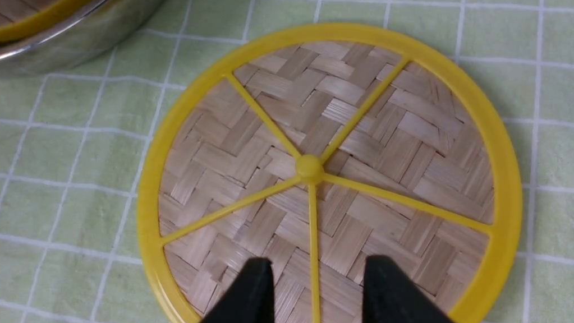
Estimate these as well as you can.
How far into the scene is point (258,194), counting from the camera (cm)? Point (258,194) sits 28.7 cm from the camera.
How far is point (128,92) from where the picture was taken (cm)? Looking through the camera, point (128,92) is about 36.6 cm away.
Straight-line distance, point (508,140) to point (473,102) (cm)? distance from point (508,140) to point (473,102) is roughly 2.9 cm
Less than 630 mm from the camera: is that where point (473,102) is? Yep
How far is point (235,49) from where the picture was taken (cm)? Seen from the camera, point (235,49) lies at a depth of 34.3 cm.
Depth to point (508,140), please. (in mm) Along the camera's viewing axis, point (508,140) is 285 mm out.
